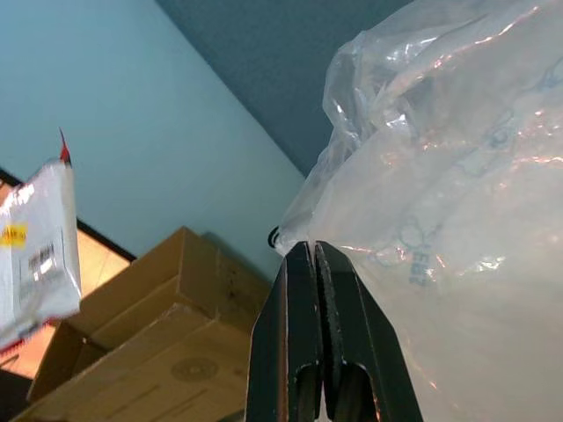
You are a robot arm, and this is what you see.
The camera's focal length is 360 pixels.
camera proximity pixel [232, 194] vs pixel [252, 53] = pixel [252, 53]
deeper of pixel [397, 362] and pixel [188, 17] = pixel [188, 17]
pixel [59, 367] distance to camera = 909 millimetres
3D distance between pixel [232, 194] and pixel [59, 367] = 637 millimetres
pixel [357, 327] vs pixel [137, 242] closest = pixel [357, 327]
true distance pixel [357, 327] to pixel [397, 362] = 9 millimetres
